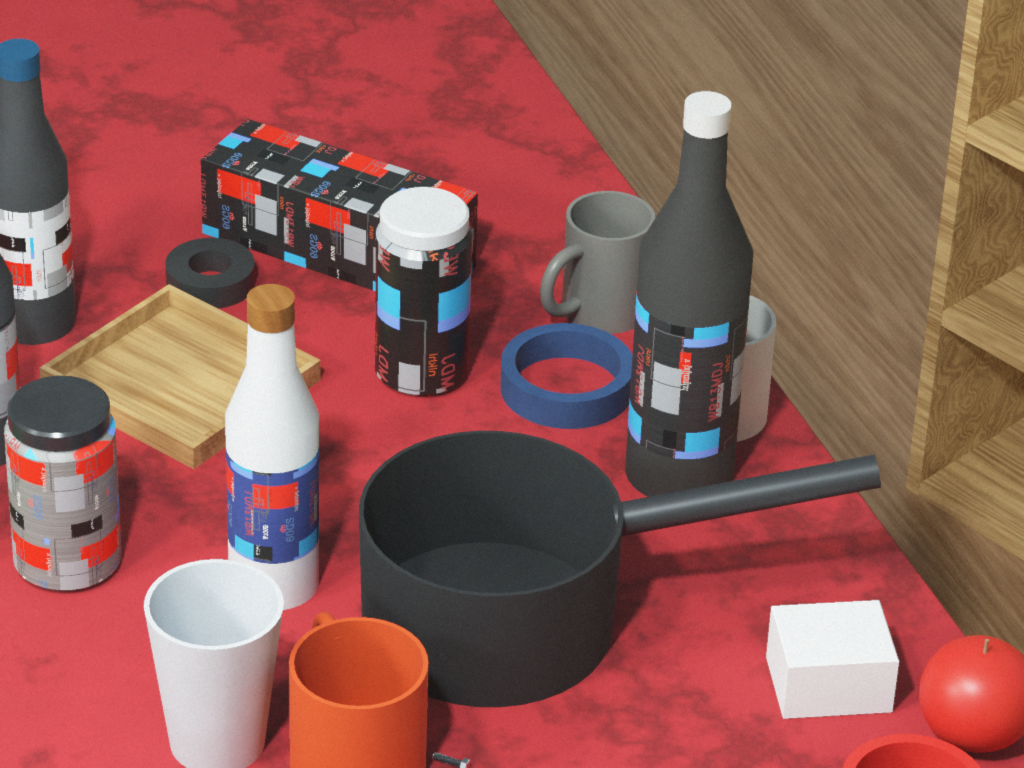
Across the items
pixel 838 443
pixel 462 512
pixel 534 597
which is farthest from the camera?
pixel 838 443

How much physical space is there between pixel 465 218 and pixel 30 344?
0.345 m

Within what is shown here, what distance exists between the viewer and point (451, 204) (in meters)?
2.382

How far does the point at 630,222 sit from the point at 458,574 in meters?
0.368

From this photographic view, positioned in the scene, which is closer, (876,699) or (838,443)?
(876,699)

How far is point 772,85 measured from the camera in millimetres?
4091

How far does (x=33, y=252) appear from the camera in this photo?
2.424m

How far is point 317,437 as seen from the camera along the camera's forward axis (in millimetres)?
2187

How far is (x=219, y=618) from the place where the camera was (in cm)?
212.3

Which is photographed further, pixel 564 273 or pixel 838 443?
pixel 838 443

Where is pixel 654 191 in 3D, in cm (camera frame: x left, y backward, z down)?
(-16.3, -389.6, -22.0)

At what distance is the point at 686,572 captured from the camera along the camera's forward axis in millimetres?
2288

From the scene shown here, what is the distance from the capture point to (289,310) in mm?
2124

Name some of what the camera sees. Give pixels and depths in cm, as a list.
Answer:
- pot (526,541): 229.4 cm
- bottle (690,319): 225.3 cm

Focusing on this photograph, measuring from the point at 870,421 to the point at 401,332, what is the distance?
1.245 m

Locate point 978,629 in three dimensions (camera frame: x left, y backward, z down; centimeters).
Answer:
(-45.1, -329.3, 23.8)

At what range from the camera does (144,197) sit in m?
2.632

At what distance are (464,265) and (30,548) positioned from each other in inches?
14.69
